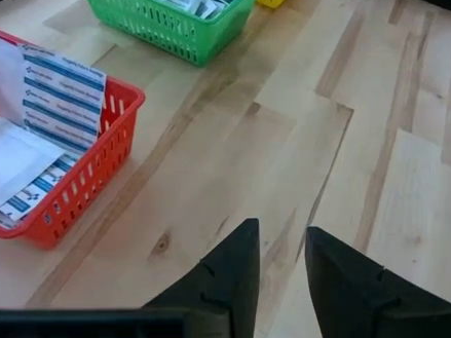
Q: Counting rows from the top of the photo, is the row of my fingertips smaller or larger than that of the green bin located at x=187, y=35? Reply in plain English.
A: The row number is larger for the fingertips.
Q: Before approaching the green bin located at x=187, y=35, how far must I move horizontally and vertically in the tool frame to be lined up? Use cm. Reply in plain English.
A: The alignment correction needed for the green bin located at x=187, y=35 in the end effector's frame is 6.6 centimeters to the left and 7.6 centimeters up.
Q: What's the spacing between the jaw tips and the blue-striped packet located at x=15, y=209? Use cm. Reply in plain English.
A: approx 17.2 centimeters
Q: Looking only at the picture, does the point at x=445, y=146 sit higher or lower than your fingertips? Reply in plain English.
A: The point at x=445, y=146 is higher in the picture.
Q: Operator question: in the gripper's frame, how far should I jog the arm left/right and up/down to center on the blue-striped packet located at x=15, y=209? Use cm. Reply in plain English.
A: Shift 15.0 centimeters to the left and 2.7 centimeters down.
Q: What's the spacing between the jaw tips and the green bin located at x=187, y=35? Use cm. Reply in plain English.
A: approx 23.8 centimeters
